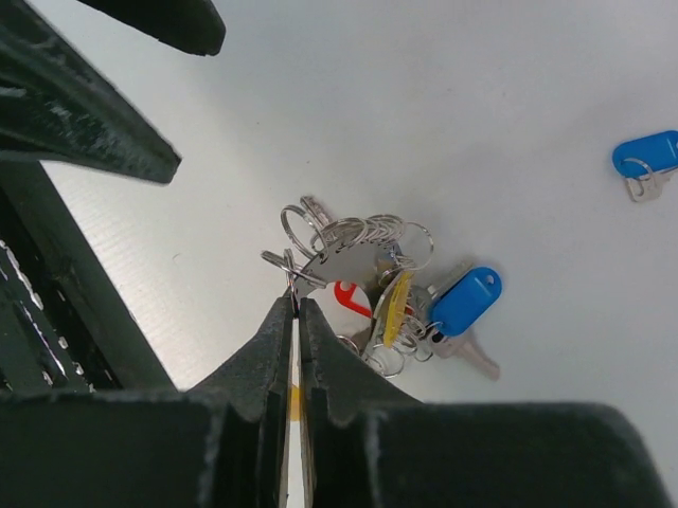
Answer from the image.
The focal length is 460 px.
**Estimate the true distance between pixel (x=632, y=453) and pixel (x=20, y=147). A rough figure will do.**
~13 centimeters

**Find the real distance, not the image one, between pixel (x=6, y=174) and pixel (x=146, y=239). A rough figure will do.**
~9 centimeters

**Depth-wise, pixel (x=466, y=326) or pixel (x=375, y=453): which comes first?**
Pixel (x=375, y=453)

